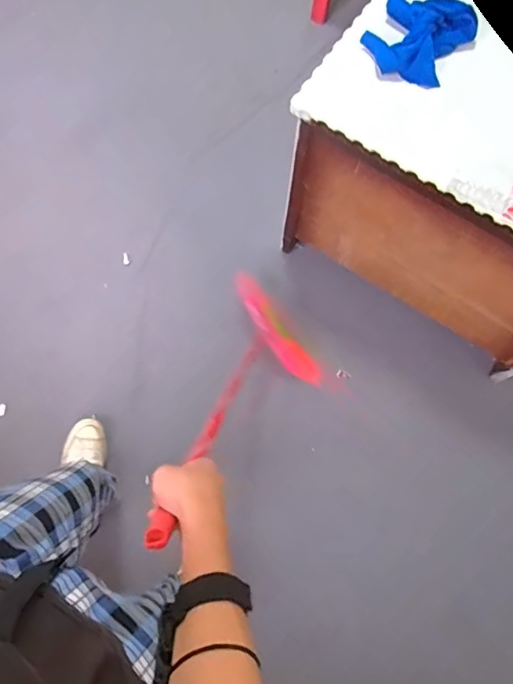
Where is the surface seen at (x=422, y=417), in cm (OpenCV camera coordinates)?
(50.5, 23.0, 154.1)

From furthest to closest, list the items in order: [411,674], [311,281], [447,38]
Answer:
[311,281] → [411,674] → [447,38]

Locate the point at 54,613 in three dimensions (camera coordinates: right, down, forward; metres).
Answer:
(-0.183, 0.245, 0.463)

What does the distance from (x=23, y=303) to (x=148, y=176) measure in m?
0.557

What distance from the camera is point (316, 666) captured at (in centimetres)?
137.1

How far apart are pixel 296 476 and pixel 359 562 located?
296 mm

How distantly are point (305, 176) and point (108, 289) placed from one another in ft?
2.352

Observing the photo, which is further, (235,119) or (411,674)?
(235,119)

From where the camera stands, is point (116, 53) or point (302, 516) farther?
point (116, 53)

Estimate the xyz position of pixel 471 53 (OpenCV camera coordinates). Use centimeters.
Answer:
(44.4, -59.6, 103.8)

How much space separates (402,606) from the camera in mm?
1400

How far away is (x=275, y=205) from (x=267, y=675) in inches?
53.31

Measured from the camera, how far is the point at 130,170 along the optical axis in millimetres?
1639

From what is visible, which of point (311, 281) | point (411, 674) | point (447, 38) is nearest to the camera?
point (447, 38)

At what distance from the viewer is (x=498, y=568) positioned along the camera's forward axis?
141.1 centimetres

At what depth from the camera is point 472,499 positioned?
149.0 centimetres

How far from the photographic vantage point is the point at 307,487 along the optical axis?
153.6 centimetres

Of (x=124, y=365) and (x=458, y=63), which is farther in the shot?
(x=124, y=365)

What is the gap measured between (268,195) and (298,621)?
126.9cm

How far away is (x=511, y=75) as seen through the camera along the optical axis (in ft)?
3.377

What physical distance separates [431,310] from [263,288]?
20.51 inches

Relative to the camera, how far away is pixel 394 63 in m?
1.002

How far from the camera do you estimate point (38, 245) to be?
1.601m
